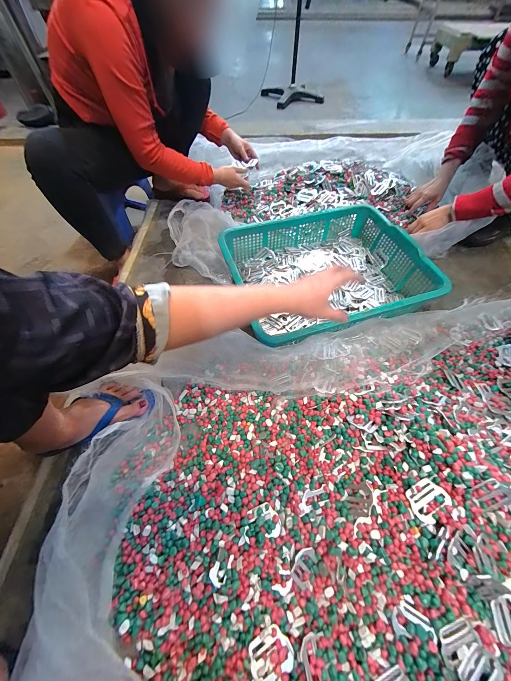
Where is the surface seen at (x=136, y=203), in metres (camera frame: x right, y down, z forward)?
(-0.553, -0.633, 1.168)

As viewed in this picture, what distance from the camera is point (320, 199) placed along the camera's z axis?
89.4 cm

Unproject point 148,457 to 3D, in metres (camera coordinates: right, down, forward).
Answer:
(-0.203, 0.222, 0.477)

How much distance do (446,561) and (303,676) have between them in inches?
9.72

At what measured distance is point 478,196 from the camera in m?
0.697

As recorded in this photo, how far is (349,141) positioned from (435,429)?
1.391 m

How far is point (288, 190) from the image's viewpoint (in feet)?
3.050

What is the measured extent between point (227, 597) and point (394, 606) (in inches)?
9.26

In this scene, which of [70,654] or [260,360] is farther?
[260,360]

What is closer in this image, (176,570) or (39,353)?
(39,353)

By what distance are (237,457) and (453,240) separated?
0.917 meters

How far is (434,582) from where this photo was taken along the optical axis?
351 millimetres

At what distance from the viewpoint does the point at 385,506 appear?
40.3 cm

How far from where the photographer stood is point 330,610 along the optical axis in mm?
365

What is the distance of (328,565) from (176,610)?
23.1 cm

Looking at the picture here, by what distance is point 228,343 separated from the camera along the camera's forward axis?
19.01 inches

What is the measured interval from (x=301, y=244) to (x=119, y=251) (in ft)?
1.873

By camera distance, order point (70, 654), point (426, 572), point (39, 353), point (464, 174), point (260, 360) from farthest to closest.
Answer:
1. point (464, 174)
2. point (260, 360)
3. point (426, 572)
4. point (70, 654)
5. point (39, 353)

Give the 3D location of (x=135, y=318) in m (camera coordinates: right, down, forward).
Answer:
(-0.130, -0.024, 0.272)

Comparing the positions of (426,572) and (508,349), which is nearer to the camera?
(426,572)

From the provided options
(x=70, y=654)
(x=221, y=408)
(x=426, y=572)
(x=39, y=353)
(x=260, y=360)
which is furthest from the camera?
(x=260, y=360)

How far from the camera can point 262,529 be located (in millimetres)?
385

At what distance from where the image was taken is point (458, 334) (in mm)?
648
